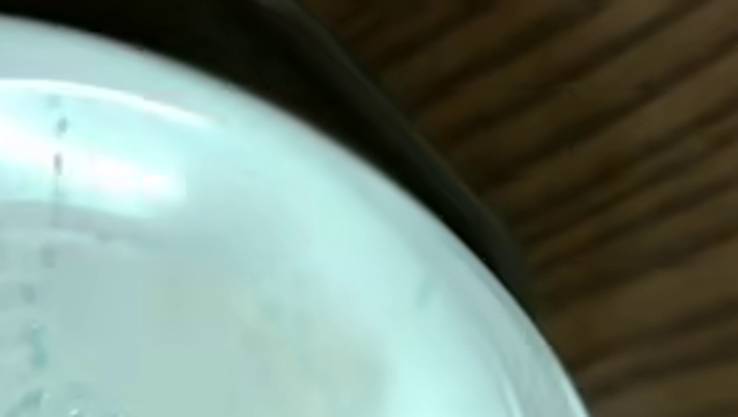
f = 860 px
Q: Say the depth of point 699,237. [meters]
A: Approximately 0.140 m.
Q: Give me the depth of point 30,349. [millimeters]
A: The camera is 150 mm from point 30,349.
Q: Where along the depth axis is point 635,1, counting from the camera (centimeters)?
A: It's 12.0 cm away.
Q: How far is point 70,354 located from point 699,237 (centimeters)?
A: 10.8 cm or so.
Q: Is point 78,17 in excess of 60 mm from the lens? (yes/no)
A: yes
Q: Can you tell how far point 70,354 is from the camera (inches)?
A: Maybe 5.9 in.
